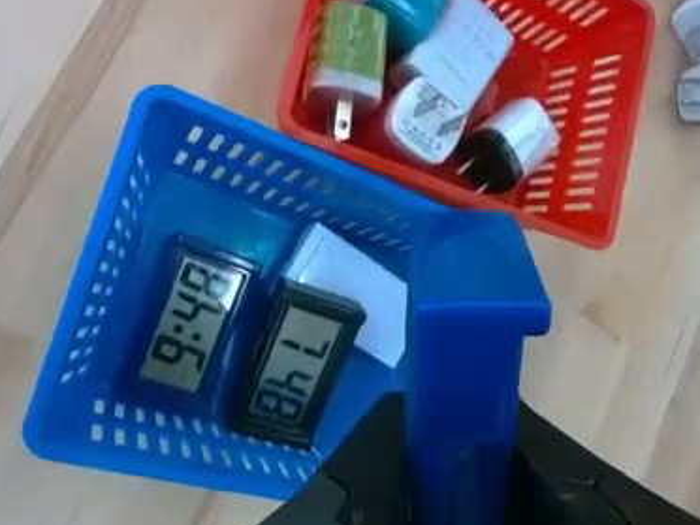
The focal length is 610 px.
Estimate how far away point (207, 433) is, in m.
0.222
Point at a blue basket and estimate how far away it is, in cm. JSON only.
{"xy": [215, 179], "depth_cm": 23.1}
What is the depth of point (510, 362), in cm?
7.1
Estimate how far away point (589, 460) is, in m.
0.077
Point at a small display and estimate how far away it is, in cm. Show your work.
Pixel: (209, 283)
Edges: (165, 385), (217, 262)
Size in pixels = √((217 - 165)² + (385 - 262)²) = 134 px
Physical size ≈ 5.0 cm
Depth = focal length · physical size / size in pixels = 610 · 5.0 / 134 = 22.8 cm
